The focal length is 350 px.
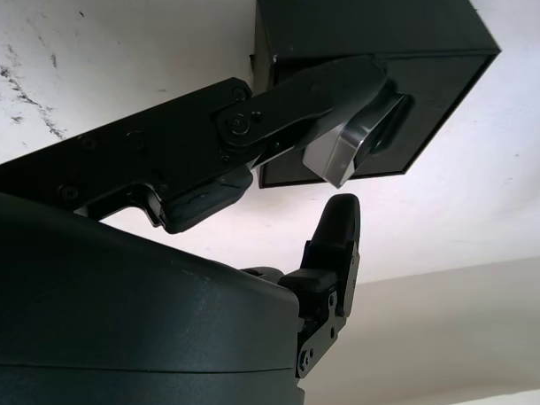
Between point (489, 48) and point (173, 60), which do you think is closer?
point (489, 48)

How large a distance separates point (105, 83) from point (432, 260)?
2.016ft

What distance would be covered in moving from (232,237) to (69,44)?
0.812 ft

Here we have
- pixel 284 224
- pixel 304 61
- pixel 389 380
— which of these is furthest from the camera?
pixel 389 380

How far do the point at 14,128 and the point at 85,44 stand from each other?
70mm

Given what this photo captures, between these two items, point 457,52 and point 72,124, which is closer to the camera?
point 457,52

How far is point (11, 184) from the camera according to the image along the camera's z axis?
0.222 feet

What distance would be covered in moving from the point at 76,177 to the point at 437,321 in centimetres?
109.6

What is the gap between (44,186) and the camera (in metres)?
0.070

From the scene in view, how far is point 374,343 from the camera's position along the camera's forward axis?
37.54 inches

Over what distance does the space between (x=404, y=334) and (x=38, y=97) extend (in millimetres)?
1024

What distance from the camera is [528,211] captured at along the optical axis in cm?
44.4

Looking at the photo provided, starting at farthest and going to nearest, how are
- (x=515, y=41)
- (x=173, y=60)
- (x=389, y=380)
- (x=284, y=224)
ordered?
(x=389, y=380) > (x=284, y=224) > (x=515, y=41) > (x=173, y=60)

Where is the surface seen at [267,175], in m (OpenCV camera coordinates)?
(-0.001, -0.014, 0.180)

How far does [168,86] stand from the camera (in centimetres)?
16.6

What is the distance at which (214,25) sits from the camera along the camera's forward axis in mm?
141

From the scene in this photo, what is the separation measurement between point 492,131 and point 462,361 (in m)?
0.907

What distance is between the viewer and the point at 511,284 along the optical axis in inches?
40.12

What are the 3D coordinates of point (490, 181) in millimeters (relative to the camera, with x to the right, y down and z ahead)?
(215, -21, 335)

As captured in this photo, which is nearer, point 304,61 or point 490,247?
point 304,61

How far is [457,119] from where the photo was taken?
22.9 cm

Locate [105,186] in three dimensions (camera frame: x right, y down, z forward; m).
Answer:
(-0.036, -0.003, 0.075)

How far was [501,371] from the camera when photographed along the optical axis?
91.2 cm
